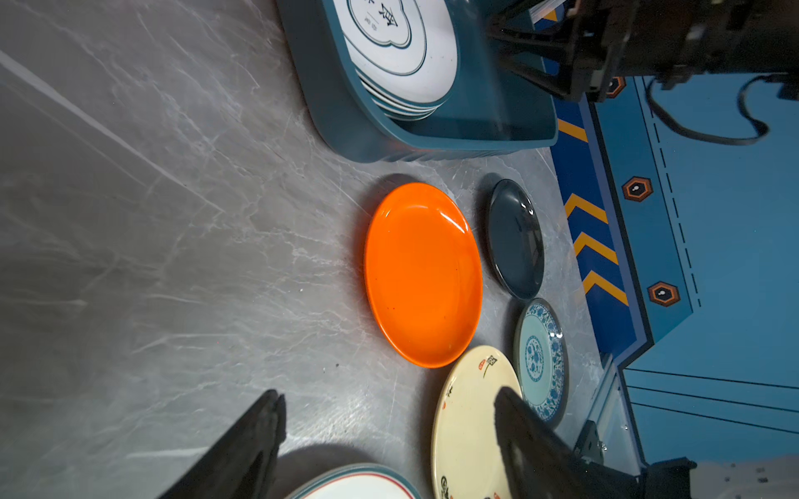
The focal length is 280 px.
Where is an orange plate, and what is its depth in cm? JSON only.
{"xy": [423, 257], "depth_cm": 26.8}
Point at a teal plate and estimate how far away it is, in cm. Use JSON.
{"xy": [539, 345], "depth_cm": 39.5}
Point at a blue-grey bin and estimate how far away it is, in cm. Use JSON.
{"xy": [495, 117], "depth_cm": 41.1}
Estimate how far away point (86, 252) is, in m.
0.126
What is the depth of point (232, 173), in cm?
17.0
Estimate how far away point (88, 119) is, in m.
0.133
